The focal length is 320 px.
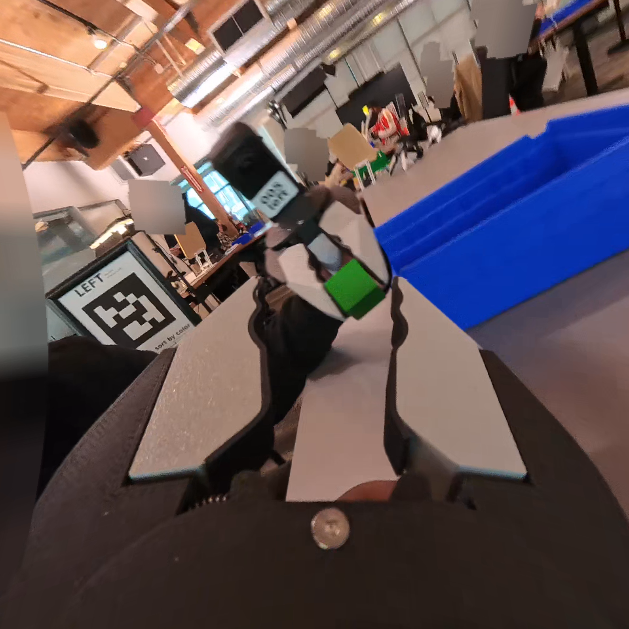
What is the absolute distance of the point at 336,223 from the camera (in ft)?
0.780

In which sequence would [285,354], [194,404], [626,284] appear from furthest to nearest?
1. [285,354]
2. [626,284]
3. [194,404]

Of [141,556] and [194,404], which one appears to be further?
[194,404]

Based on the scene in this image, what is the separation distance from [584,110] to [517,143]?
457 mm

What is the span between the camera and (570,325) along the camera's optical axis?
0.860 feet

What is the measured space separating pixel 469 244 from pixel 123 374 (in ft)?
1.445

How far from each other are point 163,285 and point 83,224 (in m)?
4.925

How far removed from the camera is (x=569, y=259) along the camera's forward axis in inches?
11.60

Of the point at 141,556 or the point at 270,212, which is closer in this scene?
the point at 141,556

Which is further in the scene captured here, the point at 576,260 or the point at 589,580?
the point at 576,260

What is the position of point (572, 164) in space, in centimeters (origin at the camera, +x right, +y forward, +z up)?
(34.9, 40.9, 20.2)

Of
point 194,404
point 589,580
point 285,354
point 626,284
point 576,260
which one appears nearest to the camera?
point 589,580

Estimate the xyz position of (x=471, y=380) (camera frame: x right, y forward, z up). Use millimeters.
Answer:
(41, 80, -17)

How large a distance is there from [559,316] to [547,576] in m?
0.301

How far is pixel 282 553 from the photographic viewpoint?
0.048m

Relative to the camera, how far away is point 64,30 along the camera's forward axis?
126.78 inches

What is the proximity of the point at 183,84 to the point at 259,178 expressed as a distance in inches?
188.45

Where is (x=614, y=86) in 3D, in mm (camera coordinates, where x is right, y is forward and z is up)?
(3047, 3037, 2317)

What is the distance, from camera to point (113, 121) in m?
4.684

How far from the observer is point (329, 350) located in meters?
0.481

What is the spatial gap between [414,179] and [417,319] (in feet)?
4.024

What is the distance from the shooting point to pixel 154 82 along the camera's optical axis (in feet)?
14.369

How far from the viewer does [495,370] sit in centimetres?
8.3
